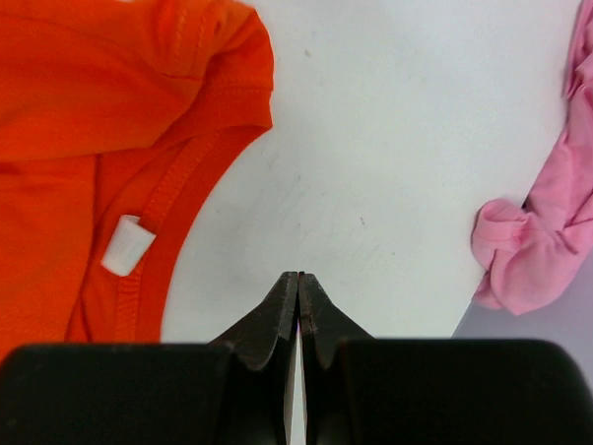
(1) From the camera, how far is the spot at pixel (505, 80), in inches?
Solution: 12.1 inches
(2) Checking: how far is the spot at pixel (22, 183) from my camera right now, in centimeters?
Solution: 17.0 centimeters
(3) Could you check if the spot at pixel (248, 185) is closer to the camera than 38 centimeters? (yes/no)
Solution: Yes
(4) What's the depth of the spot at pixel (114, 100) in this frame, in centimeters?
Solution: 16.9 centimeters
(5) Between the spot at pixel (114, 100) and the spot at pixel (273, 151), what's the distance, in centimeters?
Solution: 9.1 centimeters
